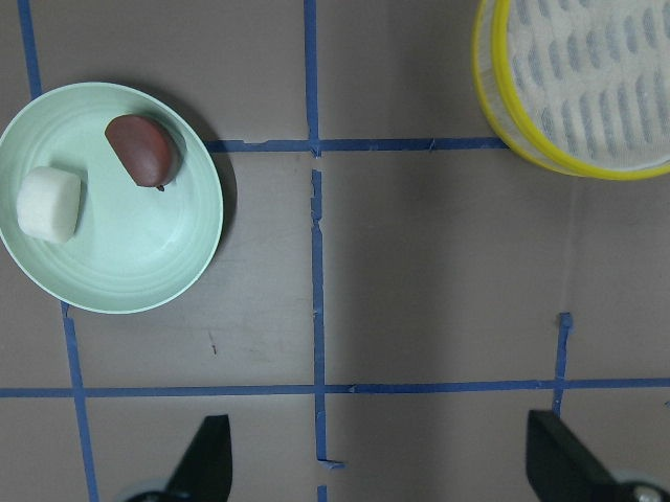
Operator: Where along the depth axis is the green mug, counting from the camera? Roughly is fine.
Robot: not in the image
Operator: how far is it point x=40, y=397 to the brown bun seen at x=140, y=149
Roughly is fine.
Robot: 285 millimetres
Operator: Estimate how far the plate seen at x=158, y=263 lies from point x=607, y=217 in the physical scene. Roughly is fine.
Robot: 420 millimetres
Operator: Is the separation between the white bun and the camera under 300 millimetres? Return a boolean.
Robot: false
